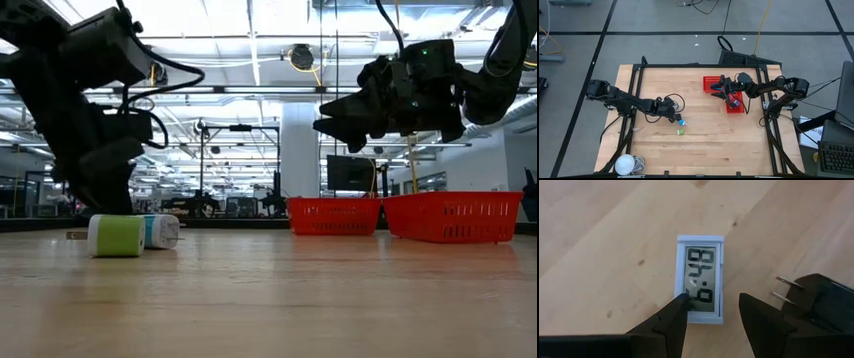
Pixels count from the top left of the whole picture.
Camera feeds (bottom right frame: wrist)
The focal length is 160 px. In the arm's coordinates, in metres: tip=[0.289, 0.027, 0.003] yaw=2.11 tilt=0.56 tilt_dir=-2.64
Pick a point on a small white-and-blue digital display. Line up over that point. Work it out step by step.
Small white-and-blue digital display: at (700, 279)
Spot straight below the gripper: (711, 298)
Error right in the image ≈ -0.008 m
Error up in the image ≈ 0.014 m
Image right, in the arm's axes = (cos(yaw), sin(yaw)) = (cos(2.11), sin(2.11)) = (-0.513, 0.858)
Image up, in the arm's axes = (-sin(yaw), cos(yaw)) = (-0.858, -0.513)
Move = error right × image right + error up × image up = -0.008 × (-0.513, 0.858) + 0.014 × (-0.858, -0.513) = (-0.008, -0.014) m
New position = tip + move = (0.289, 0.027) + (-0.008, -0.014) = (0.281, 0.013) m
Distance to move = √((-0.008)² + (-0.014)²) = 0.016 m
Lined up before the move (within 0.02 m)? 0.016 < 0.02, so yes
